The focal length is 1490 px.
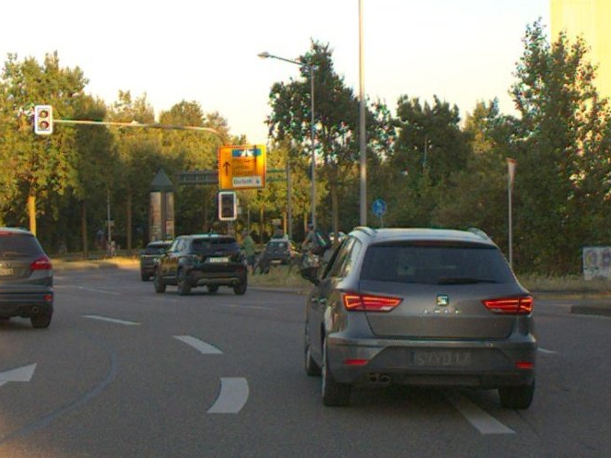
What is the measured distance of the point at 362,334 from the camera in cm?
1125

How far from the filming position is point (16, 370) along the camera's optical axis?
14.9m

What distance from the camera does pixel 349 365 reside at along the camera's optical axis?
36.4ft

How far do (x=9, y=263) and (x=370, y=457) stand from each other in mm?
12471

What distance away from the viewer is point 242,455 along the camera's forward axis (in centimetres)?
939

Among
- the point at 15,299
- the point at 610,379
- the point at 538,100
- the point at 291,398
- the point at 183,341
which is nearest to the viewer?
the point at 291,398

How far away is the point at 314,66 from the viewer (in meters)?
76.9

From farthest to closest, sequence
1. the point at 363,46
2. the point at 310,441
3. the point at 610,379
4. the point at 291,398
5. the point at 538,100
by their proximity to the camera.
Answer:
the point at 538,100
the point at 363,46
the point at 610,379
the point at 291,398
the point at 310,441

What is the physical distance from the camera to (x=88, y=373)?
1467 cm

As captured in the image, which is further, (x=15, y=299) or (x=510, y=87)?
(x=510, y=87)

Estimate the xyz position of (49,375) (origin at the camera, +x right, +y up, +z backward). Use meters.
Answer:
(-2.53, -1.38, -14.61)

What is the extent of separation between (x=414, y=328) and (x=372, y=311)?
0.34 m

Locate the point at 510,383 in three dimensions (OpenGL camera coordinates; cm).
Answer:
(151, -109, -1114)

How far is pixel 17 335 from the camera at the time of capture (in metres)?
20.1

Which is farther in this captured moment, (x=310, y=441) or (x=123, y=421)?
(x=123, y=421)

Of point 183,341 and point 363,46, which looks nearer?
point 183,341

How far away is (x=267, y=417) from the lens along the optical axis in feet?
37.4

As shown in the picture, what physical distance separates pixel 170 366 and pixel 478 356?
5513mm

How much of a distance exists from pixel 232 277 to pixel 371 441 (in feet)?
93.2

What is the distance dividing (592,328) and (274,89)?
5421 centimetres

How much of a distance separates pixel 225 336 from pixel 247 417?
8.60 meters

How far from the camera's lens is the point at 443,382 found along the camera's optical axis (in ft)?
36.6

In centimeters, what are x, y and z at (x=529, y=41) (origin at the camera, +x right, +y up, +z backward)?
(714, 572, -4790)
